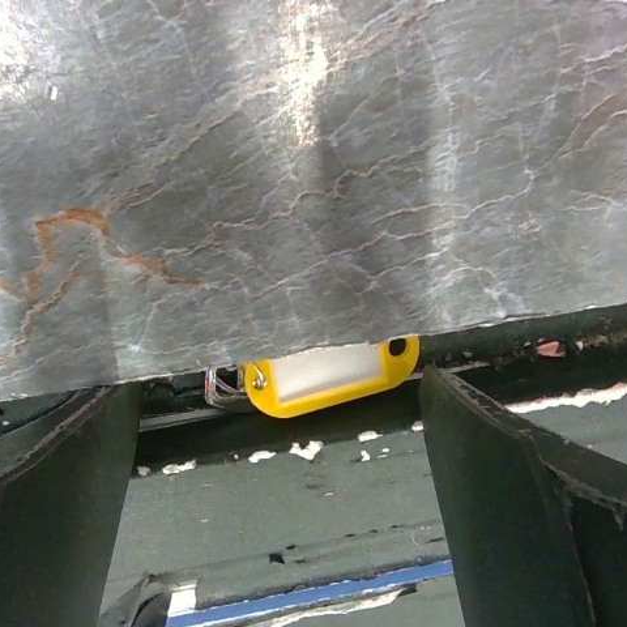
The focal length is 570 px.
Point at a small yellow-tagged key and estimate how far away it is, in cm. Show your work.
Location: (321, 378)
Endpoints: (248, 395), (417, 357)
Apparent size = sqrt((417 - 248)^2 + (395 - 357)^2) = 173 px
Physical size: about 4.7 cm
Depth = focal length * physical size / apparent size = 570 * 4.7 / 173 = 15.5 cm
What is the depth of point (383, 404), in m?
0.152
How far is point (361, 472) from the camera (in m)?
0.154
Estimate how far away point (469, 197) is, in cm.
12.1
